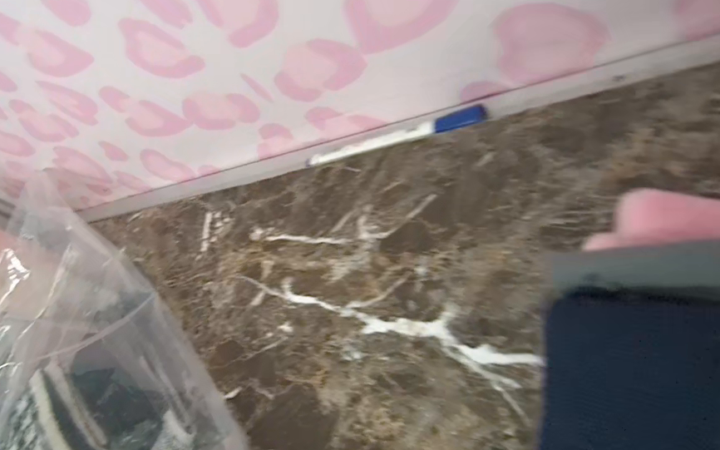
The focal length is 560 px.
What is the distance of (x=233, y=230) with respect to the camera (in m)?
0.472

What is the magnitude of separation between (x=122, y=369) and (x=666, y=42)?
418 mm

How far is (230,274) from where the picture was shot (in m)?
0.451

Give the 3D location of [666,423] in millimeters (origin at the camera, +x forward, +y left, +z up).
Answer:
(183, -89, -56)

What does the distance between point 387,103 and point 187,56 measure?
0.493 feet

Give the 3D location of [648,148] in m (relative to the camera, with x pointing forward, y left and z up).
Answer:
(0.302, -0.133, 0.032)

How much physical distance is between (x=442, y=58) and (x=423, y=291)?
13.7 centimetres

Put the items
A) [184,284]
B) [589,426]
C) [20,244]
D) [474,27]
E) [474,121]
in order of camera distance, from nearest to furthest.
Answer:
[589,426], [474,27], [474,121], [184,284], [20,244]

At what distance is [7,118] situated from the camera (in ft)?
1.761

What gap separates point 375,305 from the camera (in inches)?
13.98

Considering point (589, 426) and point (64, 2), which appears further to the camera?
point (64, 2)

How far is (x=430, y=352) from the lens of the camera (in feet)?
1.052

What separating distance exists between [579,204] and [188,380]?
0.296m

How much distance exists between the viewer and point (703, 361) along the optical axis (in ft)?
0.600

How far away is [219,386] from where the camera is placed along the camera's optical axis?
0.407m

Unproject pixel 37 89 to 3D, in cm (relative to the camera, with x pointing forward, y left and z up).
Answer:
(48.0, 29.8, 11.7)

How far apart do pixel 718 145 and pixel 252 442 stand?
0.972 feet

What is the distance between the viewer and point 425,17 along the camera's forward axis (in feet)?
1.130

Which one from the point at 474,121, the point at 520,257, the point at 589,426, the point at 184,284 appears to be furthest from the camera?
the point at 184,284

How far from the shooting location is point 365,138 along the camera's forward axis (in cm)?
42.6

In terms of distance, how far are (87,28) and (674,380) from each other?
406 millimetres

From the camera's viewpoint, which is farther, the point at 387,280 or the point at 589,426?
the point at 387,280
